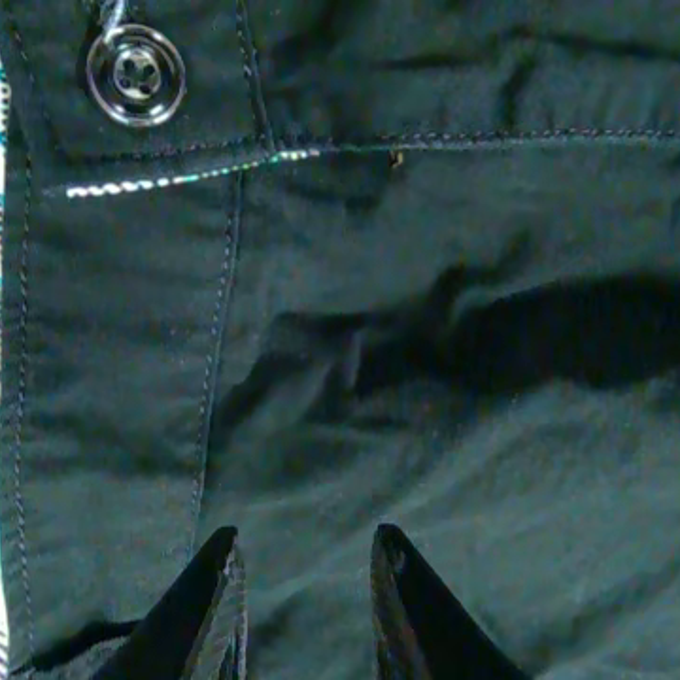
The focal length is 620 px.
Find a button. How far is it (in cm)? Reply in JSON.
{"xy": [133, 65], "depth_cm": 10.5}
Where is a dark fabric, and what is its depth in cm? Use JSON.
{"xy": [520, 331], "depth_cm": 15.5}
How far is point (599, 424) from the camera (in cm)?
16.4
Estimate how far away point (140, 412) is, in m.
0.129
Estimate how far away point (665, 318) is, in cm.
16.5
